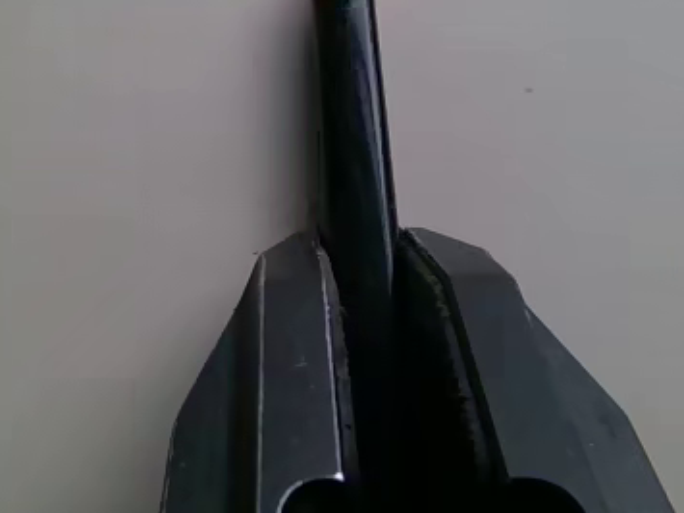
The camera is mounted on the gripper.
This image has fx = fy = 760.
depth reading for point 370,265:
10 cm
point 197,45 z distance from camera:
12 cm
camera depth of the thin black marker at 355,130:
10 cm
measured depth of point 218,161:
11 cm
farther from lens, point 4,330 or point 282,0:
Point 282,0
point 220,490 depth from viewpoint:
6 cm
estimated depth of point 255,26:
12 cm
